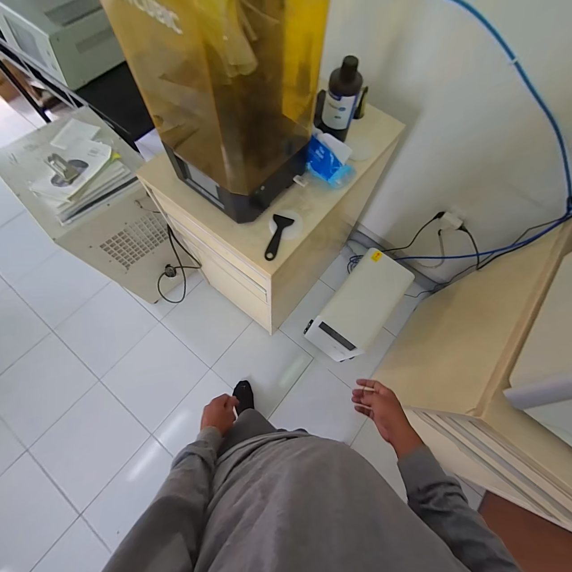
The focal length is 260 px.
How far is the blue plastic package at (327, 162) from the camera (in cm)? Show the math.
Endpoints: (308, 145), (354, 174)
Actual size ≈ 14.9 cm
Size in pixels = √((354 - 308)² + (174 - 145)²) = 54 px
Depth = focal length · actual size / size in pixels = 260 · 14.9 / 54 = 71.7 cm
